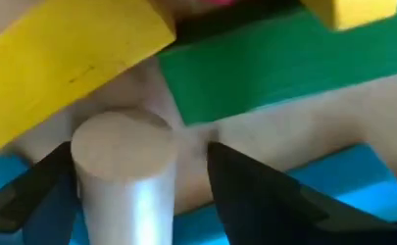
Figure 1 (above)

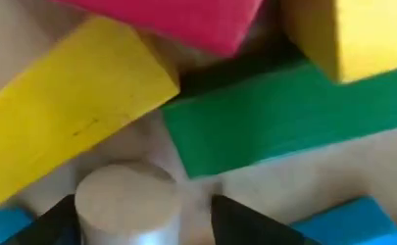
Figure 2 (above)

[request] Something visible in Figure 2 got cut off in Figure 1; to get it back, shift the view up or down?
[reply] Up.
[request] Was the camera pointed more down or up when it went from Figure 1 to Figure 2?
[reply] Up.
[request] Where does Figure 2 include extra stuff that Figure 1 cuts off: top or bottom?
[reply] Top.
